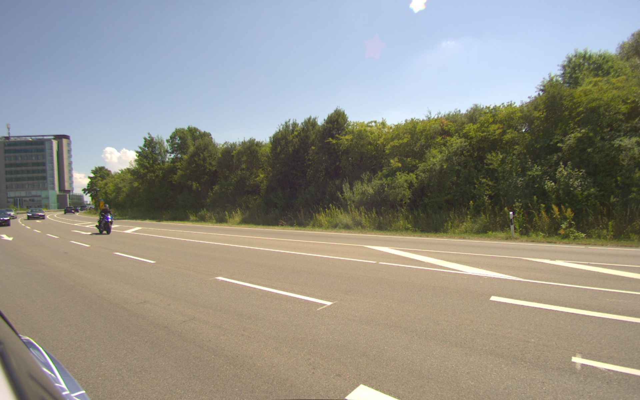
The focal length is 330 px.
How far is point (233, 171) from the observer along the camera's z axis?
107 feet

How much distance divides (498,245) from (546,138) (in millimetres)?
8379

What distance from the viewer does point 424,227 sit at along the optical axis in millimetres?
16978

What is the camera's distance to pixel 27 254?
11.0 metres

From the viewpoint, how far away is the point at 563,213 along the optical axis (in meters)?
13.5

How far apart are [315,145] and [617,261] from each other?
65.3 ft

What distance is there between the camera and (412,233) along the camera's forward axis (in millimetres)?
15602

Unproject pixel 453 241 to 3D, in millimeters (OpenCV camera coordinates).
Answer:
(5233, 1578, 12554)

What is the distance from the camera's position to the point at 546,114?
15817mm

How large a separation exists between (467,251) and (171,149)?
35998 millimetres

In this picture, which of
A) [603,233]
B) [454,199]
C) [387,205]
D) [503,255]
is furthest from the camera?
[387,205]

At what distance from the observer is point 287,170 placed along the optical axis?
25.3 m

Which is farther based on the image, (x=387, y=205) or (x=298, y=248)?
(x=387, y=205)

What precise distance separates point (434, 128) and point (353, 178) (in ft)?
20.2

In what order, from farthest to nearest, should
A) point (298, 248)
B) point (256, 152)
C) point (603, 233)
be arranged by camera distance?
point (256, 152), point (603, 233), point (298, 248)

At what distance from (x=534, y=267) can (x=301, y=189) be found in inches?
758

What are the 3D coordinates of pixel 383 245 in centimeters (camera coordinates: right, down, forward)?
(246, 163, 1188)

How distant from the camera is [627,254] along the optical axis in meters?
8.94

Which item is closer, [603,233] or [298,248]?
[298,248]

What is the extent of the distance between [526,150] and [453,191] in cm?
398

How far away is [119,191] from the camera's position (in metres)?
54.8

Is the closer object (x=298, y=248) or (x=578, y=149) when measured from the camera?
(x=298, y=248)

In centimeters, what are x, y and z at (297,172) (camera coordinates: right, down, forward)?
(-133, -197, 2532)
